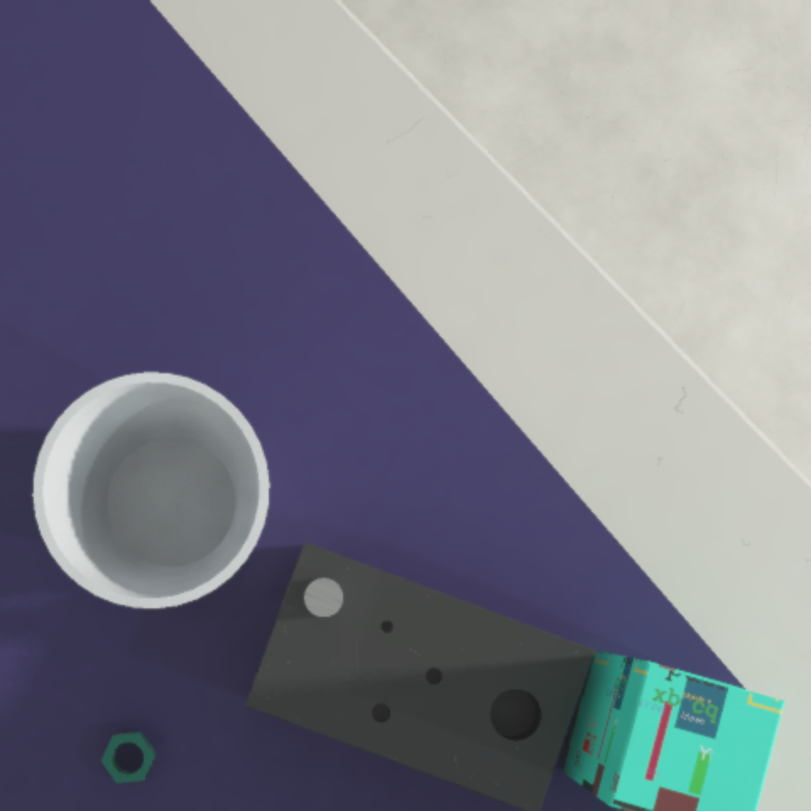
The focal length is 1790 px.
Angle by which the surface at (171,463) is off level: 0°
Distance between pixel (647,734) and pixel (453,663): 8.6 cm
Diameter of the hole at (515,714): 1.7 cm
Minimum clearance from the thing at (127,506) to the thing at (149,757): 5.3 cm
